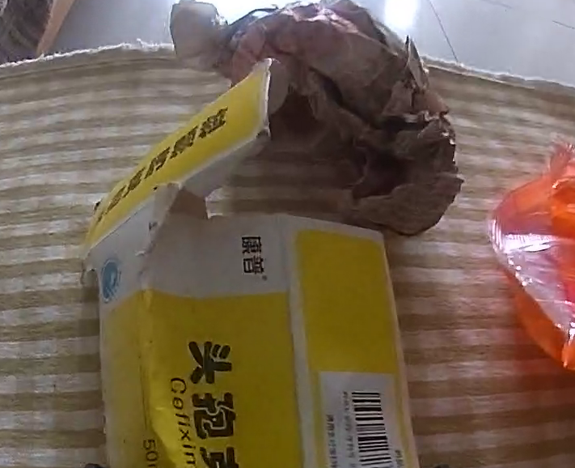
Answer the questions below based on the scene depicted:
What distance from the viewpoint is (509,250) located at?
0.135 metres

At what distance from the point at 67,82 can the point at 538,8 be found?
56.71 inches

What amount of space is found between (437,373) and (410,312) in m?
0.019

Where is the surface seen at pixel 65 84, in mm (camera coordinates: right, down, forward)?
(-86, -63, 179)

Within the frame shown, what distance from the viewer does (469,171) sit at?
0.172 m

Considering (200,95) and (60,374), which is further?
(200,95)

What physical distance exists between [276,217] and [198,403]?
44mm

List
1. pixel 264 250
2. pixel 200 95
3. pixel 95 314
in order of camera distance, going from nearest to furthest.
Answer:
1. pixel 264 250
2. pixel 95 314
3. pixel 200 95

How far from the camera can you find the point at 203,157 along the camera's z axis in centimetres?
9.7

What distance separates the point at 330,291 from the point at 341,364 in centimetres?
1.6

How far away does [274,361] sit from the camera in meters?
0.096

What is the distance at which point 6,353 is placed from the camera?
0.120m

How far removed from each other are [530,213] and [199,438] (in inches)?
4.78

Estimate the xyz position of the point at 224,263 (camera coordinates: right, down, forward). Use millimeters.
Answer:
(-13, 6, 103)

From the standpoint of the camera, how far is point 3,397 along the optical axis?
0.371 ft

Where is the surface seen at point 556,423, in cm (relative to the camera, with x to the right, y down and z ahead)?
(8.1, 5.2, 12.5)

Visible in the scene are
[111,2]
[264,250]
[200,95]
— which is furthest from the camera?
[111,2]

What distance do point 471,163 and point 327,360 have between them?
0.362 ft

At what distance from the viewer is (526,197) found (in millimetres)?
151

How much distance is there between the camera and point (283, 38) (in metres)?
0.120

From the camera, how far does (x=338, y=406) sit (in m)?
0.094

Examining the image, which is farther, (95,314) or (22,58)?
(22,58)

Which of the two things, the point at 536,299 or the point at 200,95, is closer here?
the point at 536,299
